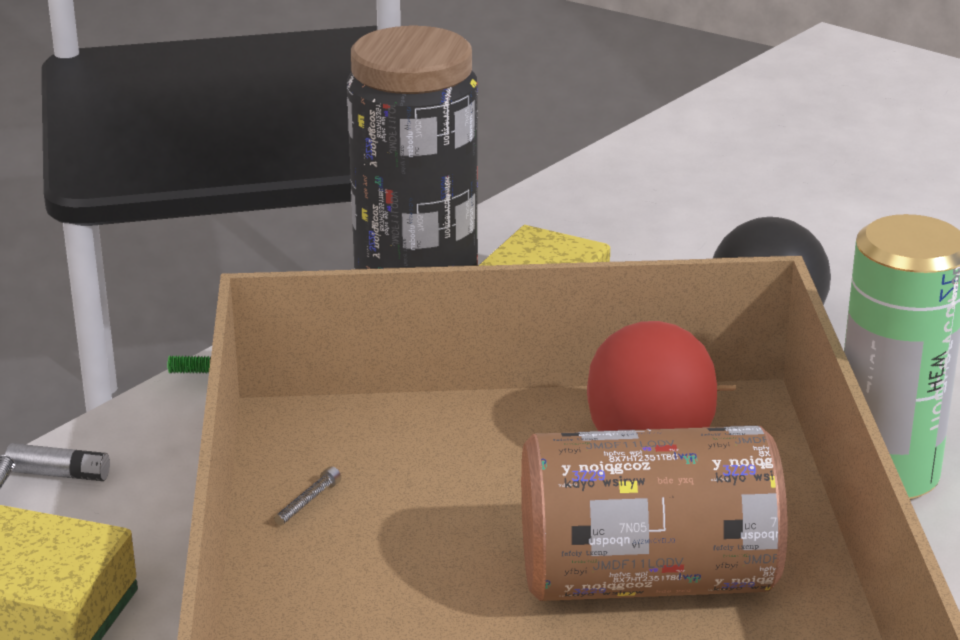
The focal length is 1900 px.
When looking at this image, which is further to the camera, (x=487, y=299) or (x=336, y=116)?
(x=336, y=116)

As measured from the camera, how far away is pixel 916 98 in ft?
4.445

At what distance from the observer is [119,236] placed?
110.75 inches

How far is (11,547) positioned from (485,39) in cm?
273.6

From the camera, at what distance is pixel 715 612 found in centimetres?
84.7

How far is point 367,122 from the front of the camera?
103.8 centimetres

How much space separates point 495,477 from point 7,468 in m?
0.238

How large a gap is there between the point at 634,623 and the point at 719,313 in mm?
215

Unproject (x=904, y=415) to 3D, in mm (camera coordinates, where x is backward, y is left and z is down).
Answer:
(-896, -200, 45)

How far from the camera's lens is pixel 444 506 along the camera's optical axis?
0.918 meters

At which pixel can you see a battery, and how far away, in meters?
[59, 462], 0.936 meters

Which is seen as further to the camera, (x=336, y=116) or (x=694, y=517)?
(x=336, y=116)

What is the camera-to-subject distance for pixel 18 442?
2.335 metres

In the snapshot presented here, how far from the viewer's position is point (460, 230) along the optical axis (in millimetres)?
1074

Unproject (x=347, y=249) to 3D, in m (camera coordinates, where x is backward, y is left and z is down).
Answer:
(-2.775, 0.193, -0.103)

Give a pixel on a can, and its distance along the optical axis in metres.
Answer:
(907,337), 0.875 metres

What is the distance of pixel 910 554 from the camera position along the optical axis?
2.563 ft

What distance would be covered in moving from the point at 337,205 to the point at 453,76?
6.181 feet

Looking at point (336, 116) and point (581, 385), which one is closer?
point (581, 385)
